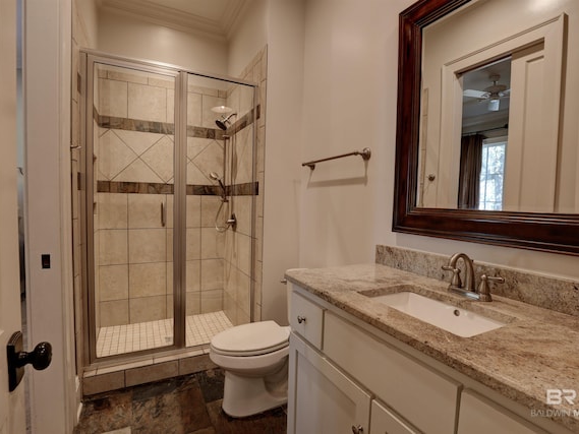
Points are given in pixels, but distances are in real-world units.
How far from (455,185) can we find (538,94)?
0.39 metres

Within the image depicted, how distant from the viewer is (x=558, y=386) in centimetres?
53

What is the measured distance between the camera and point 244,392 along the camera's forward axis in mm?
1743

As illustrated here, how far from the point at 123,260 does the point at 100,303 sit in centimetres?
35

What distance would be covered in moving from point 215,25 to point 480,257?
295 cm

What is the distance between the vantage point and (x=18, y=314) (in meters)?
0.60

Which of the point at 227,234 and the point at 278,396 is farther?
the point at 227,234

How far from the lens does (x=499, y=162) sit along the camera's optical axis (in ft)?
3.55

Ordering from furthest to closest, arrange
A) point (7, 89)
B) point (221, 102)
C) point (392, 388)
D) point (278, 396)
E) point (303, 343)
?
point (221, 102), point (278, 396), point (303, 343), point (392, 388), point (7, 89)

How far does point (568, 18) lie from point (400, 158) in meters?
0.69

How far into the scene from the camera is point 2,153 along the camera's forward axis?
0.51m

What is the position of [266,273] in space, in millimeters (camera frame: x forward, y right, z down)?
(2250, -171, 414)

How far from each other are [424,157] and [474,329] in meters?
0.74

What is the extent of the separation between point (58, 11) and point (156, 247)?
5.22ft

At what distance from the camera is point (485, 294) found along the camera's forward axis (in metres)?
1.02

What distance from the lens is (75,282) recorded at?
1715 mm

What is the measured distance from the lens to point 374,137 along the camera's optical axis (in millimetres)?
1630

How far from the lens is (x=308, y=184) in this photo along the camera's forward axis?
2.24 meters

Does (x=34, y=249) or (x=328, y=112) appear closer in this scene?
(x=34, y=249)

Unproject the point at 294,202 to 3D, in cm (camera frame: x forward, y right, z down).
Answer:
(233, 4, -11)

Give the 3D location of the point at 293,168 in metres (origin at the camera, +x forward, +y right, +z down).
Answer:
(2.32, 0.03, -0.37)

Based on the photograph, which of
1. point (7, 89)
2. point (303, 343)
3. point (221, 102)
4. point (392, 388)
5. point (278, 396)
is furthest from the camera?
point (221, 102)

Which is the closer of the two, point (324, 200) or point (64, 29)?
point (64, 29)
